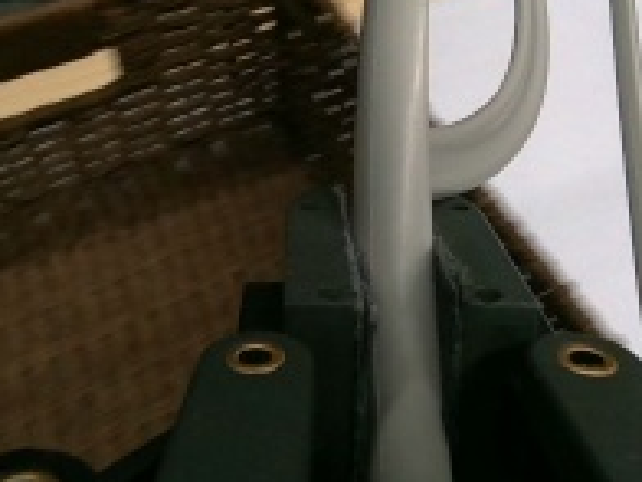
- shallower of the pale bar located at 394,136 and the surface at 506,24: pale bar located at 394,136
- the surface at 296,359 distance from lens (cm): 7.3
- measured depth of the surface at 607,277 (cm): 39.0
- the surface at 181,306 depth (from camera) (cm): 34.9
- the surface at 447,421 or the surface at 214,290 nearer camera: surface at 447,421
